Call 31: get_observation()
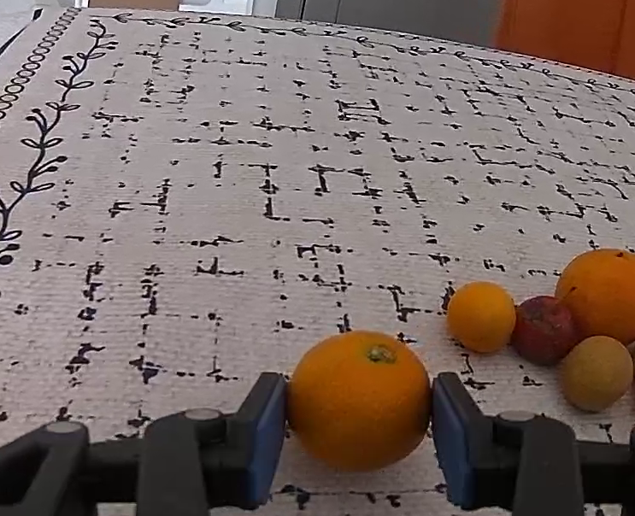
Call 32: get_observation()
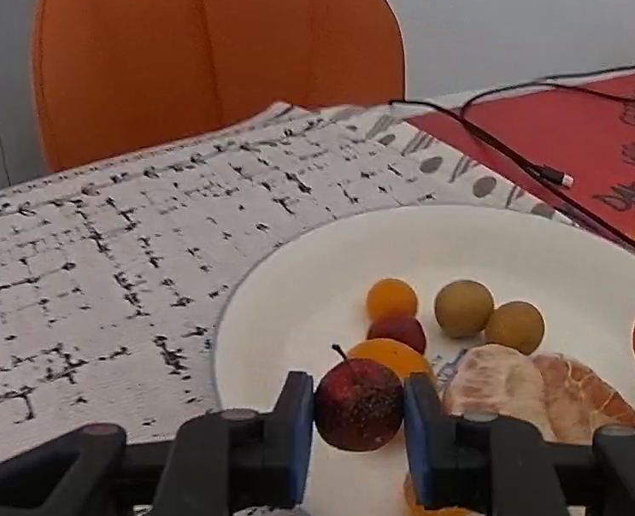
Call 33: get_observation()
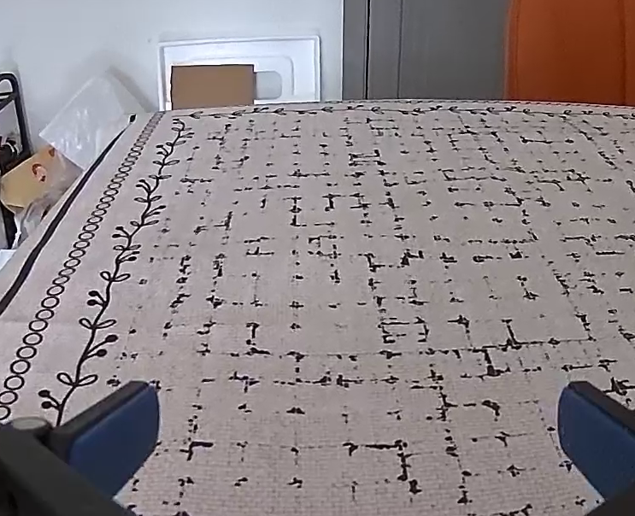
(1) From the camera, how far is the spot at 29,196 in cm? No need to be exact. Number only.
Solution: 165
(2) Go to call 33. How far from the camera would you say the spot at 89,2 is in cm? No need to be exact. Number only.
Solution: 168
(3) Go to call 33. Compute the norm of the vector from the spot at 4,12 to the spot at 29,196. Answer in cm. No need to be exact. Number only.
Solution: 59
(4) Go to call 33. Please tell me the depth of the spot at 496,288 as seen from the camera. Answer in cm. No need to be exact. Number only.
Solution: 35
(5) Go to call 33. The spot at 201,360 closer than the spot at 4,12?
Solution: Yep.
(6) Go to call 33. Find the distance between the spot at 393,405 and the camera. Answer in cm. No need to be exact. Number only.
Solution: 28
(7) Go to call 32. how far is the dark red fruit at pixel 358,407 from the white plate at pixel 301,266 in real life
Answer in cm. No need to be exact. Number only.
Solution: 15
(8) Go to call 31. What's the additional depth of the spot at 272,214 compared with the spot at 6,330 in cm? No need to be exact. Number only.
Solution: 7
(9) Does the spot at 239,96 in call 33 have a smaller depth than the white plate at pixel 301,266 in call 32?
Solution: Nope.
